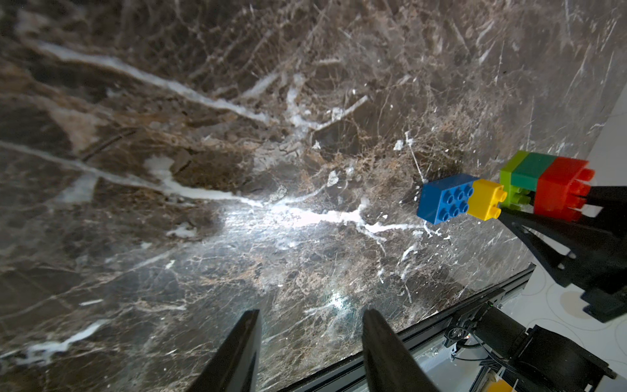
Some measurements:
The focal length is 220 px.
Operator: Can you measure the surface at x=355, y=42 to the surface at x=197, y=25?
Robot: 82 mm
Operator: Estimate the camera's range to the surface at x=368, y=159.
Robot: 161 mm
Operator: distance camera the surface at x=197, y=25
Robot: 89 mm
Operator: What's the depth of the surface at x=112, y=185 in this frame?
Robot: 93 mm
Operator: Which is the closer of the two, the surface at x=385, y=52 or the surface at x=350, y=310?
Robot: the surface at x=385, y=52
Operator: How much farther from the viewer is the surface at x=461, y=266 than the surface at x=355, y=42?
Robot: 197 mm
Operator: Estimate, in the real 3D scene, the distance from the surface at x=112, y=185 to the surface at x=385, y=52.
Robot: 160 mm
